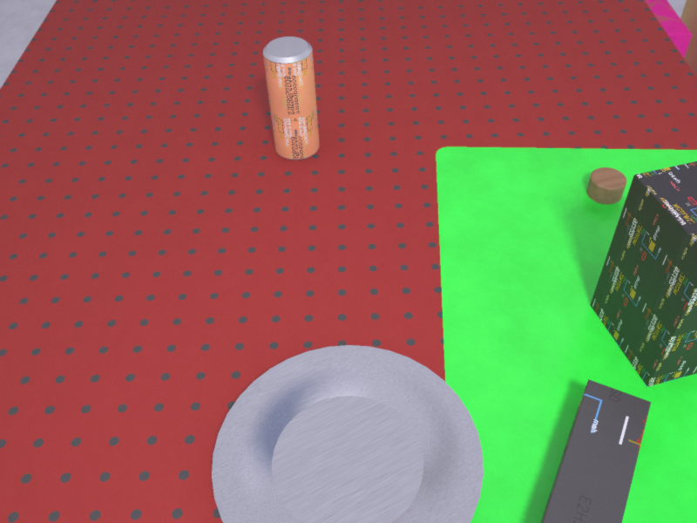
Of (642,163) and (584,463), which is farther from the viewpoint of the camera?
(642,163)

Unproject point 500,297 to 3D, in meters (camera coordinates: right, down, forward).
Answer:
(0.145, 0.034, 0.656)

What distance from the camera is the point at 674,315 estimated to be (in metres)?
0.52

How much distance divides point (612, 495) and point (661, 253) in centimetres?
18.3

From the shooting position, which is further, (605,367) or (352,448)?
(605,367)

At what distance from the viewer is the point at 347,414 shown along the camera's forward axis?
0.57 meters

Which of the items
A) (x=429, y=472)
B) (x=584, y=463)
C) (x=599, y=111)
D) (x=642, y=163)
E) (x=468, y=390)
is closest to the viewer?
(x=584, y=463)

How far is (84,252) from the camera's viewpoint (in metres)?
0.72

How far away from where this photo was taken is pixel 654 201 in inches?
20.33

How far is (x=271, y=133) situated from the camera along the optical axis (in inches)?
33.65

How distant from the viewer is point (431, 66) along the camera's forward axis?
3.130 ft

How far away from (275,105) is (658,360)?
0.47m

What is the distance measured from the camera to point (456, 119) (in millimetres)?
863

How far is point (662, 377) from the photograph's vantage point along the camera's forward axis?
0.58 metres

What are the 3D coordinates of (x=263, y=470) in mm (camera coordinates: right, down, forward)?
(-66, 162, 533)

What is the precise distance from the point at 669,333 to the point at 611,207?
0.24 meters
